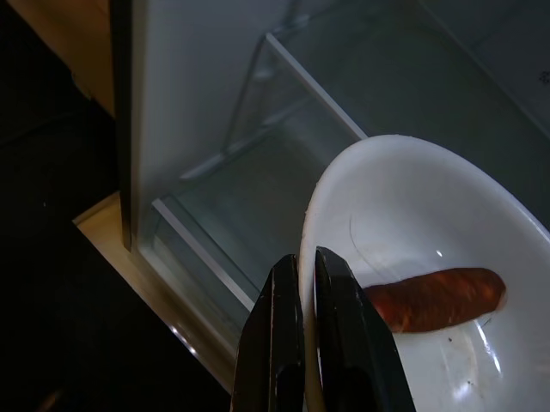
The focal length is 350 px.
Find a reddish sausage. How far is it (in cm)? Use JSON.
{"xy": [434, 299], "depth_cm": 14.2}
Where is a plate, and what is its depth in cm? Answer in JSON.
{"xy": [429, 224], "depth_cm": 17.0}
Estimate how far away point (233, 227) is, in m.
0.48
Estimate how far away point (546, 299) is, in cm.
15.7
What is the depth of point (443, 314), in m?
0.14
